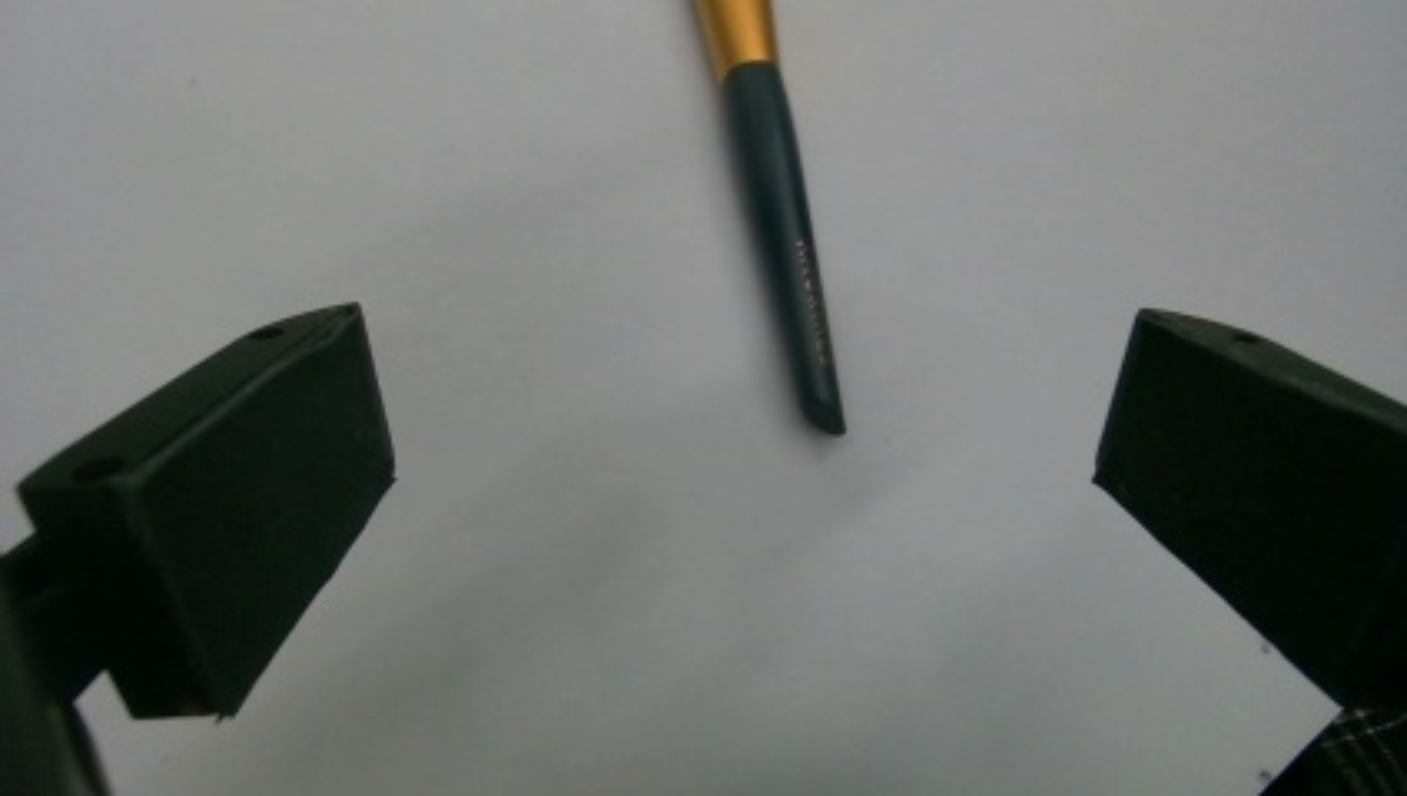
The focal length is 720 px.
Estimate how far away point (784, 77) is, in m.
0.206
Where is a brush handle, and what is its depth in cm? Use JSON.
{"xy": [794, 263], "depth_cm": 17.0}
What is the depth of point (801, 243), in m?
0.172
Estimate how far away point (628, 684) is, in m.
0.138
